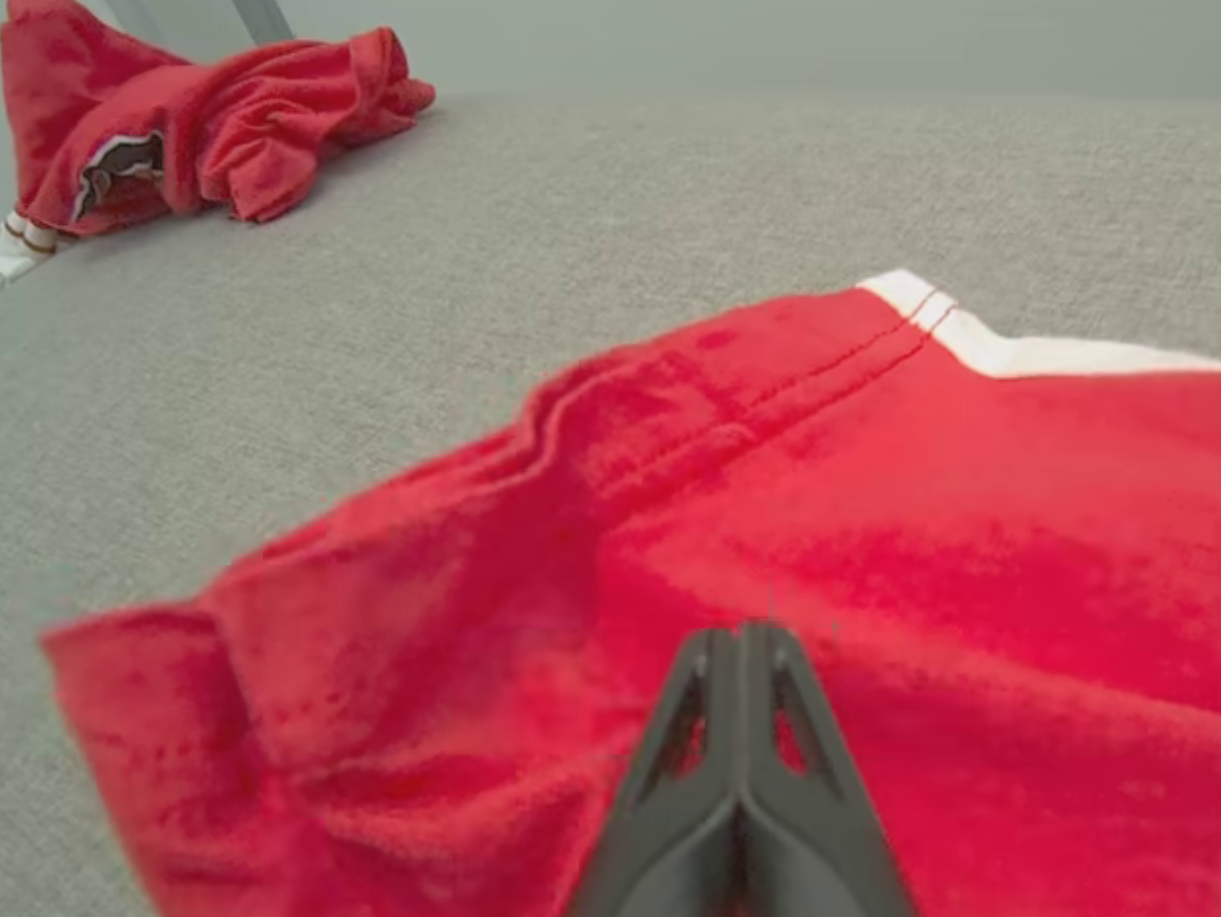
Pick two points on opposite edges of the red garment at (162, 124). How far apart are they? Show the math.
True span ~ 13.6 cm
Edges: (6, 108), (358, 146)
Span in the image = sqrt((358 - 6)**2 + (146 - 108)**2) = 354 px
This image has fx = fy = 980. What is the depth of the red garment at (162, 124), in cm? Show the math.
Depth = focal length * true span / span in the image = 980 * 13.6 / 354 = 37.6 cm
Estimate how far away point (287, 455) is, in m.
0.26
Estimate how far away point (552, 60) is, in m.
0.78
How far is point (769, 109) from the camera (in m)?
0.36
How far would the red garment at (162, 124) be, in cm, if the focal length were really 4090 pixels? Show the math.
Depth = focal length * true span / span in the image = 4090 * 13.6 / 354 = 157.1 cm
